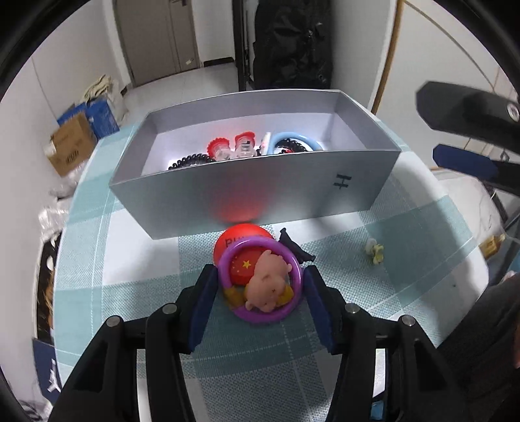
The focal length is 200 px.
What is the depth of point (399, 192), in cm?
16.2
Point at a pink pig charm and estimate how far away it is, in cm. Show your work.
Position in the image: (266, 286)
Edge pixels: (252, 277), (284, 291)
Size in pixels = √((284 − 252)² + (291 − 277)²) = 35 px
True size ≈ 1.9 cm
Depth = focal length × true size ÷ size in pixels = 200 × 1.9 ÷ 35 = 10.9 cm
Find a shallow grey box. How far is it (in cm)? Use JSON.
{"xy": [212, 197], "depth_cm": 11.6}
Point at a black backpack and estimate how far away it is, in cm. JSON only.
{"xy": [305, 52], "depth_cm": 32.2}
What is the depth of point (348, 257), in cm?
13.1
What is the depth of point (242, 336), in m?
0.105
